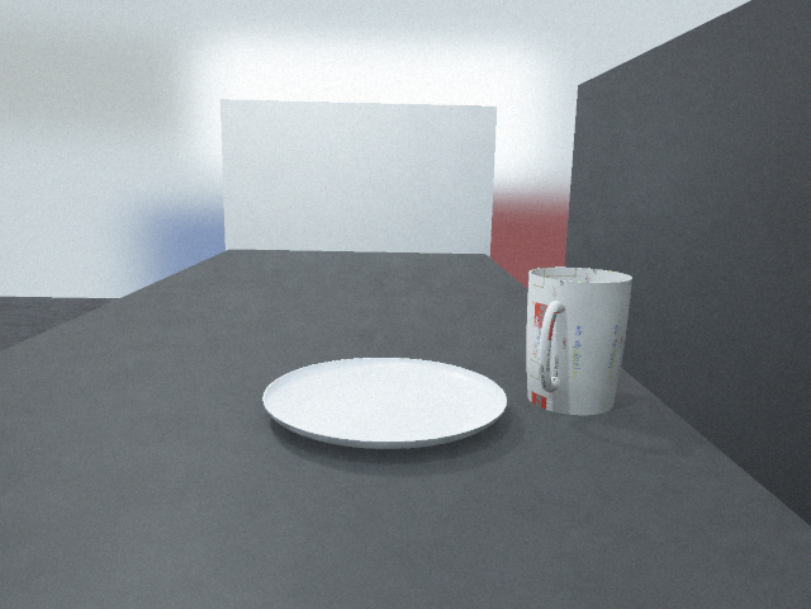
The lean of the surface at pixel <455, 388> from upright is 73°.
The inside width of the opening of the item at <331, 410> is 22 centimeters.
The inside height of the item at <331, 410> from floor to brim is 2 centimeters.
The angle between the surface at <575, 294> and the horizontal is 90°.
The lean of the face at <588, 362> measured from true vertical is 3°.
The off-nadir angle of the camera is 78°.
